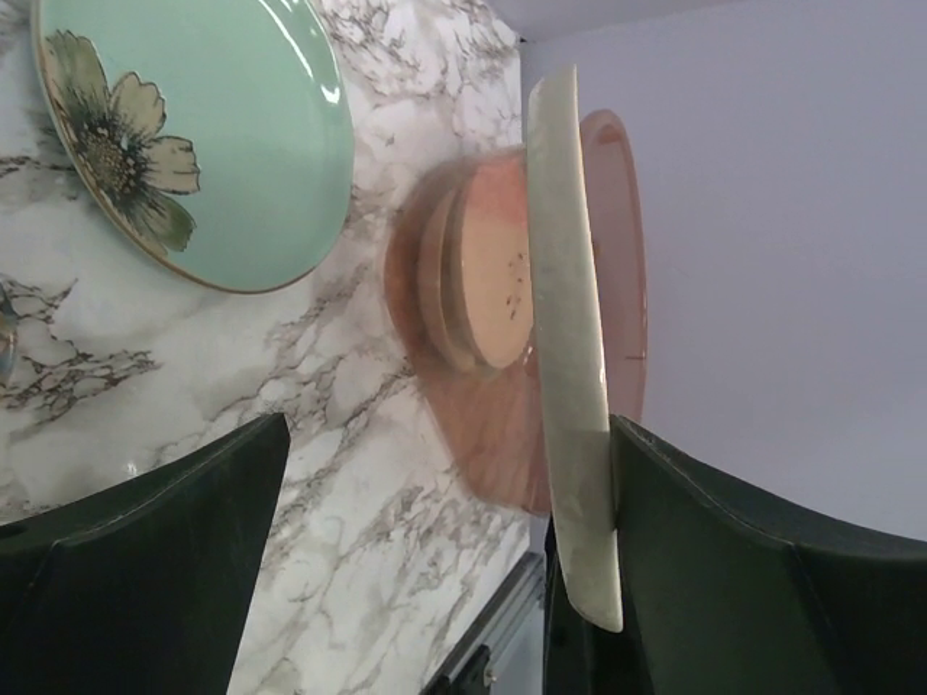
Q: Lateral shift needed to align the end effector with the plate at <200, 115>?
A: Roughly 136 millimetres left for the plate at <200, 115>.
Q: Along the tool's pointing axis, how far past the tip is the plate at <200, 115>?
A: 209 millimetres in the pointing direction.
